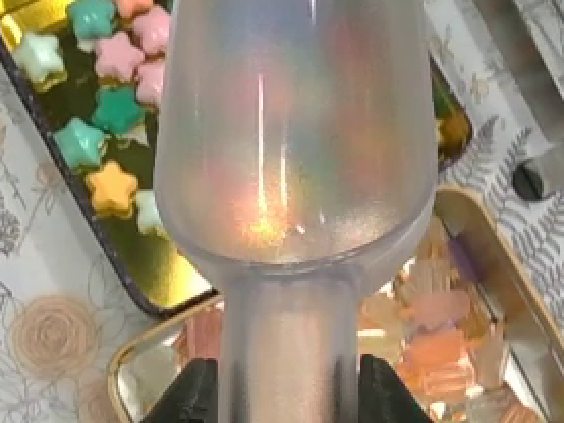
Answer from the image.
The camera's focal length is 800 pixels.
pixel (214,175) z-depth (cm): 15.0
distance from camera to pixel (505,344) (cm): 39.0
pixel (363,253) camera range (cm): 14.4
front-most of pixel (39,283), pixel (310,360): pixel (310,360)
